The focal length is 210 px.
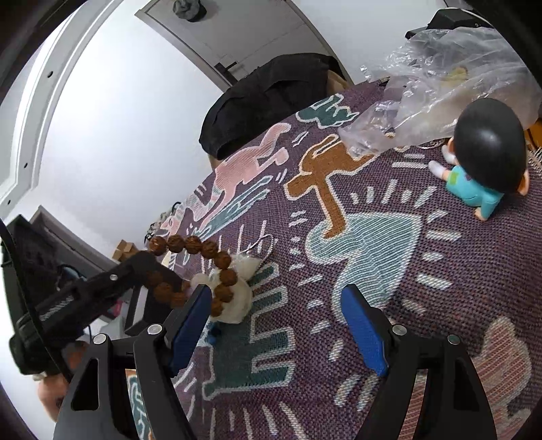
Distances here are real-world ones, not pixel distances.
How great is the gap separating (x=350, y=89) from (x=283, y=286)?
39.2 cm

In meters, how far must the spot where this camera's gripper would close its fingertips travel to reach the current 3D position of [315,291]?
0.059

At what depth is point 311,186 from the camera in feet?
0.856

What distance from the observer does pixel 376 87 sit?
28.7cm

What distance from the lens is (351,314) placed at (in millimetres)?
99

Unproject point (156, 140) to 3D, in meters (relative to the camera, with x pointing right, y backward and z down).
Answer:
(-1.004, -1.443, -0.790)

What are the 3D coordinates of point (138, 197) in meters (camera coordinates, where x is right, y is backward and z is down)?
(-1.390, -1.782, -0.360)

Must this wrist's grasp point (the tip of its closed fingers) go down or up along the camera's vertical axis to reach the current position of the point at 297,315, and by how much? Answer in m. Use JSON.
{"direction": "down", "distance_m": 0.035}

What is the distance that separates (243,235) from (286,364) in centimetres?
19.0

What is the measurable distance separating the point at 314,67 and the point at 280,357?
24.99 inches

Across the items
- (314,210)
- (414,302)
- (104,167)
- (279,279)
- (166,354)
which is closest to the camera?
(166,354)

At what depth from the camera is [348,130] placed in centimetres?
21.9

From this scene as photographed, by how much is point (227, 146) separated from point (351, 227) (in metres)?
0.522

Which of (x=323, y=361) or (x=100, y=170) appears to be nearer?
(x=323, y=361)

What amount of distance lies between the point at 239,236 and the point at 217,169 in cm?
22.9

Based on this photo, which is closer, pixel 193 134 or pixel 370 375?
pixel 370 375

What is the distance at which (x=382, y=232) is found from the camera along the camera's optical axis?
162 mm

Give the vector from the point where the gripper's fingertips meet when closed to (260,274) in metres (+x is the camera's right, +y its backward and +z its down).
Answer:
(-0.016, -0.100, 0.010)

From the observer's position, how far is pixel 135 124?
130.0 cm

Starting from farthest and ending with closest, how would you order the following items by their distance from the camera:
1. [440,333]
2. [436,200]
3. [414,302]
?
[436,200] → [414,302] → [440,333]

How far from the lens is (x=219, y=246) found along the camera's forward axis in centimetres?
32.2

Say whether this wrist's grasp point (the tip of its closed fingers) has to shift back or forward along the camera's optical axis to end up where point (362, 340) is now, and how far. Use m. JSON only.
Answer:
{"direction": "back", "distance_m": 0.049}

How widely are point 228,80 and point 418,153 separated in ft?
5.090

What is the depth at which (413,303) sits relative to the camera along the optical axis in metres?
0.114

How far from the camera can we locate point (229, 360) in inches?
7.23

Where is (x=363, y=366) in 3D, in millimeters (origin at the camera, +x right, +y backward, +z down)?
(60, -110, 90)

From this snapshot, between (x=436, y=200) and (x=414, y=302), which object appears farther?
(x=436, y=200)
